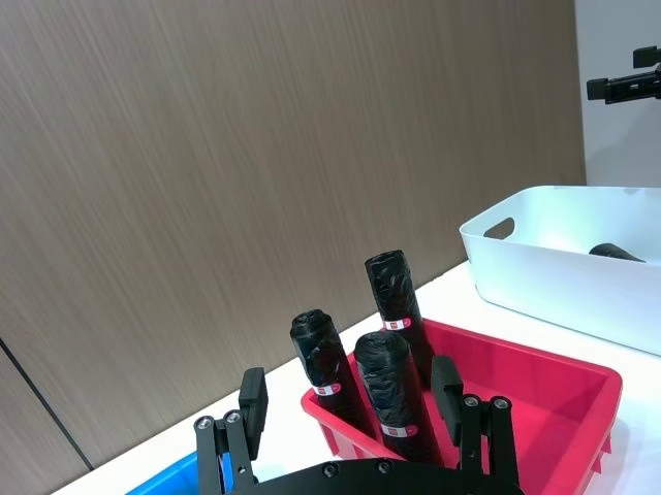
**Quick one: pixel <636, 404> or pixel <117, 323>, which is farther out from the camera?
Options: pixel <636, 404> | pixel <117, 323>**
pixel <117, 323>

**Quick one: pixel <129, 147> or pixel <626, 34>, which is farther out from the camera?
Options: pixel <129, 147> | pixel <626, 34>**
pixel <626, 34>

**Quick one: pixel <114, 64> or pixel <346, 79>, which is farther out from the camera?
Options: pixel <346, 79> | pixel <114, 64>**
pixel <346, 79>

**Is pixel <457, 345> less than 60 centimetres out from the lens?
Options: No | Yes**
Yes

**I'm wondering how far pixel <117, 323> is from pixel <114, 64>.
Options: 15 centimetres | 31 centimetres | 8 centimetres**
31 centimetres

